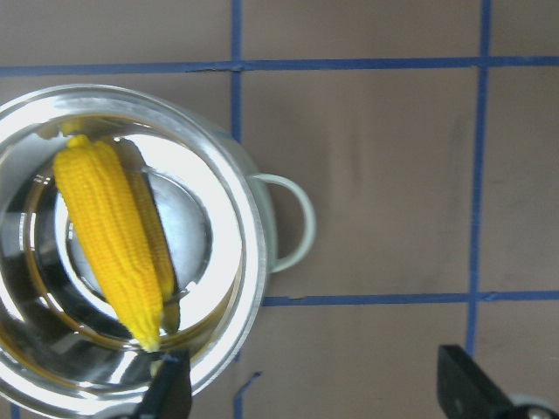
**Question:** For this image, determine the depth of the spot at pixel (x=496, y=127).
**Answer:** approx. 40.1 cm

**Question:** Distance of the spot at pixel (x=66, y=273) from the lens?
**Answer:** approx. 37.4 cm

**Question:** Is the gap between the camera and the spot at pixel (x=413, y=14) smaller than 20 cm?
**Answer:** no

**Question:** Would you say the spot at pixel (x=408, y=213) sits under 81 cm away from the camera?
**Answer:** yes

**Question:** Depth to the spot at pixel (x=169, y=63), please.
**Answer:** approx. 39.4 cm

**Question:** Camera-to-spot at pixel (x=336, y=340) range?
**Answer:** approx. 42.4 cm

